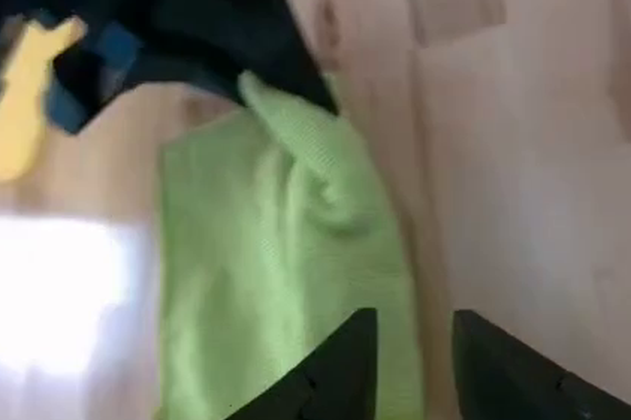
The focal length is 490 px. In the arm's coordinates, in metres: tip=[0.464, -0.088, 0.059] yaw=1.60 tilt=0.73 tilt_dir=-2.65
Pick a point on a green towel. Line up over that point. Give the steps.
Green towel: at (283, 251)
Spot straight below the gripper: (480, 354)
Offset right in the picture ≈ -0.069 m
Offset up in the picture ≈ 0.039 m
Picture right, in the arm's axes = (cos(yaw), sin(yaw)) = (cos(1.60), sin(1.60)) = (-0.029, 1.000)
Picture up, in the arm's axes = (-sin(yaw), cos(yaw)) = (-1.000, -0.029)
Move = offset right * picture right + offset up * picture up = -0.069 * (-0.029, 1.000) + 0.039 * (-1.000, -0.029) = (-0.037, -0.070) m
Goal = tip + move = (0.464, -0.088) + (-0.037, -0.070) = (0.427, -0.158) m
Distance to move = sqrt((-0.037)^2 + (-0.070)^2) = 0.079 m
Lined up already (within 0.02 m)? 0.079 >= 0.02, so no
